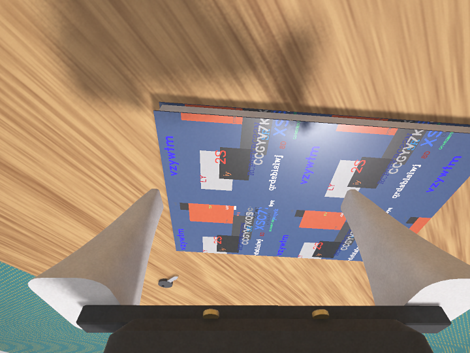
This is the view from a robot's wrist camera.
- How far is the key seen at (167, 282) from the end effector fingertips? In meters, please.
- 0.253 m away.
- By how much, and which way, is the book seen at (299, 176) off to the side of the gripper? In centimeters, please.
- I'd say 4.0 cm right.
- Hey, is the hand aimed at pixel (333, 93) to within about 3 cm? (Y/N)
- N
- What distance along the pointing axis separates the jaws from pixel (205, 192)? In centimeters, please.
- 5.2 cm along the approach axis.
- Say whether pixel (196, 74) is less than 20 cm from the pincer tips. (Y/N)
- Y
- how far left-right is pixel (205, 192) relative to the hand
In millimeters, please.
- About 34 mm left.
